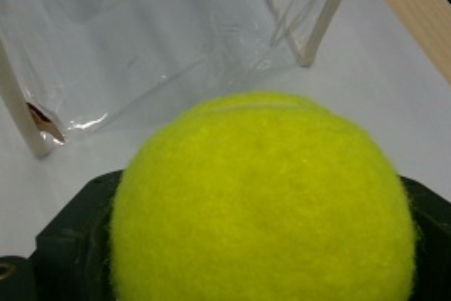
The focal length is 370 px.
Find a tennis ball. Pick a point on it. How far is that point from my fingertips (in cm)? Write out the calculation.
Where the fingertips would meet: pixel (248, 194), depth ≈ 11.2 cm
Tennis ball: pixel (263, 234), depth ≈ 6.0 cm
Ahead = object depth − fingertip depth = 6.0 − 11.2 = -5.2 cm
Right of the fingertips ≈ -0.2 cm
Down from the fingertips ≈ 0.4 cm
Straight-line distance = √(ahead² + right² + down²) = √((-5.2)² + (-0.2)² + 0.4²) = 5.2 cm
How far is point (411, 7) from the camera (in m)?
0.379
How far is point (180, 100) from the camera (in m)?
0.282
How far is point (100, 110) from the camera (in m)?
0.271
